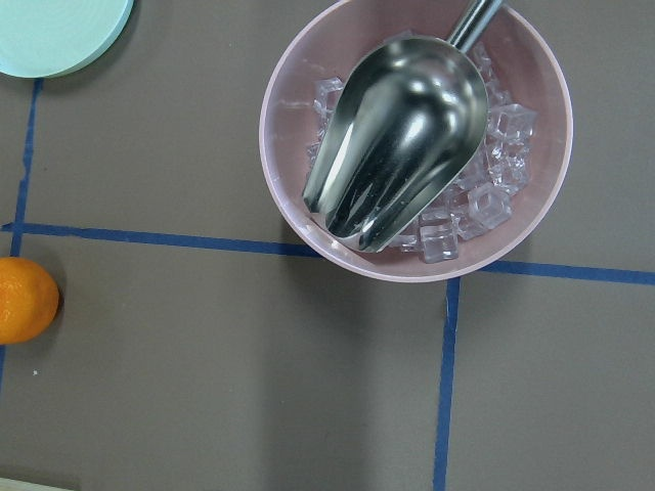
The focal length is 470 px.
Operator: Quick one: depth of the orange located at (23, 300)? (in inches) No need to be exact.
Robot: About 15 in.
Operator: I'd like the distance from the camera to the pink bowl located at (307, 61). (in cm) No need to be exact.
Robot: 34 cm or so.
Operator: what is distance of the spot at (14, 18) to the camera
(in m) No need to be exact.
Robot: Maybe 0.46 m.
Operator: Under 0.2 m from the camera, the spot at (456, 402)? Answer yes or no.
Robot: No
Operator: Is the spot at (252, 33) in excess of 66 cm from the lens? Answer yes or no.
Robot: No
